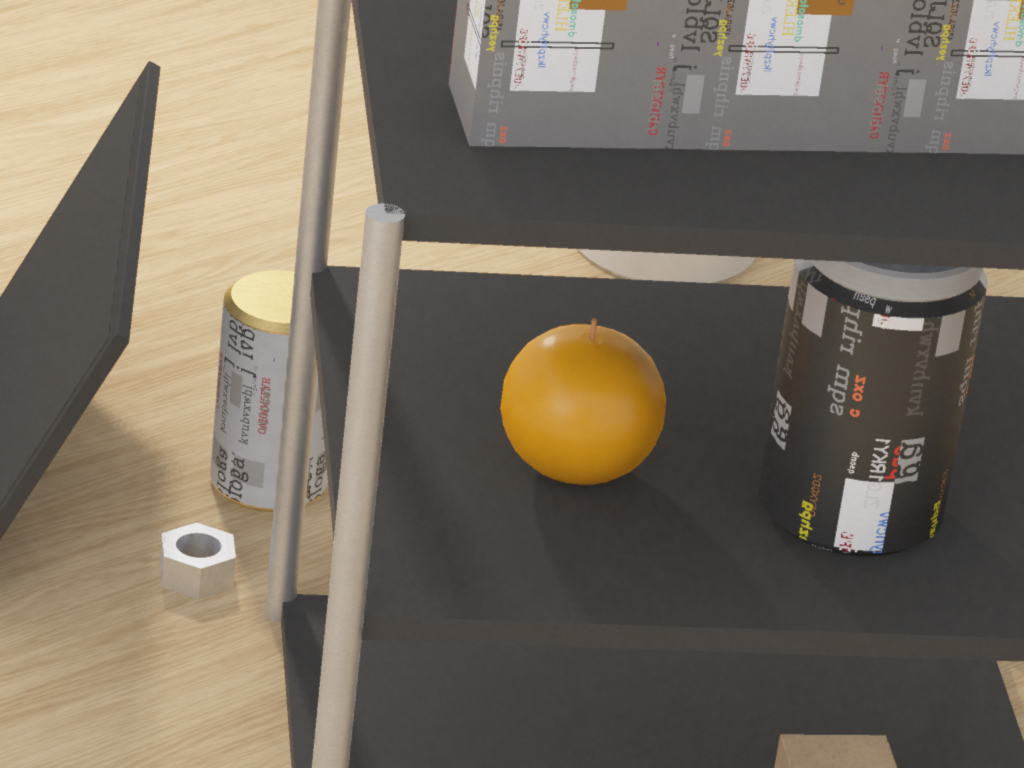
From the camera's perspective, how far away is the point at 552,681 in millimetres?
2057

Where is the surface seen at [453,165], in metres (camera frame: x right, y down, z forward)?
(-0.025, -0.093, 1.671)

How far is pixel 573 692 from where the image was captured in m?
2.050

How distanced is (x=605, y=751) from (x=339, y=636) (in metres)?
0.317

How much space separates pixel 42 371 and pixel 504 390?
368 mm

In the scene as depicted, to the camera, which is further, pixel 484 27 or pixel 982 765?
pixel 982 765

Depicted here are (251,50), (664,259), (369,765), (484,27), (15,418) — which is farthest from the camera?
(251,50)

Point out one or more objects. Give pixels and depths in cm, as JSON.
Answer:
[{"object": "nut", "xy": [197, 561], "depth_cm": 210.5}]

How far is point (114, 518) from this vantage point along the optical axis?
216.9 centimetres

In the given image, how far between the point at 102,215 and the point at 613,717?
401 millimetres

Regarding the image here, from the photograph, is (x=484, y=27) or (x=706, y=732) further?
(x=706, y=732)

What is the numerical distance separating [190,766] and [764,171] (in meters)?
0.486

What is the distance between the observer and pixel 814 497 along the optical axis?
5.905 ft

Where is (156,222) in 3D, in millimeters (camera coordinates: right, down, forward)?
(-223, -101, 2463)

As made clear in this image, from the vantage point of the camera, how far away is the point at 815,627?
1.761 meters

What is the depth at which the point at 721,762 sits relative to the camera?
201.0cm

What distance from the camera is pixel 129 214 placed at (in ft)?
6.857

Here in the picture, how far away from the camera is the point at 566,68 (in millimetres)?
1674
